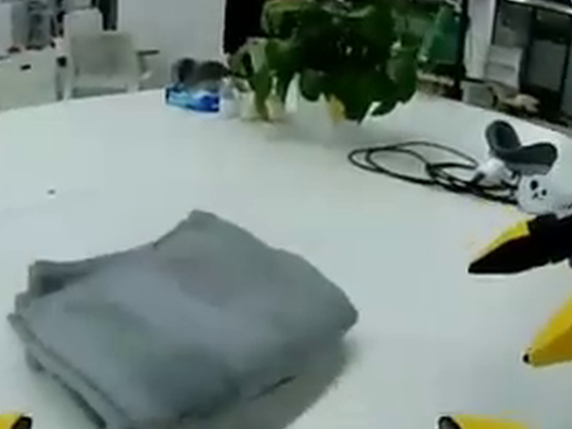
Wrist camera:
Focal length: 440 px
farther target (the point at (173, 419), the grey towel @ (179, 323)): the grey towel @ (179, 323)
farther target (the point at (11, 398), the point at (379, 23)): the point at (379, 23)
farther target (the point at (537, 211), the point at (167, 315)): the point at (537, 211)
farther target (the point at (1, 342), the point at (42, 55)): the point at (42, 55)
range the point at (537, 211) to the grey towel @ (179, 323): 22.9 inches
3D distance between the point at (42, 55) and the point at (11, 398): 107.7 inches
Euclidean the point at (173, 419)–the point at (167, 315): 3.4 inches
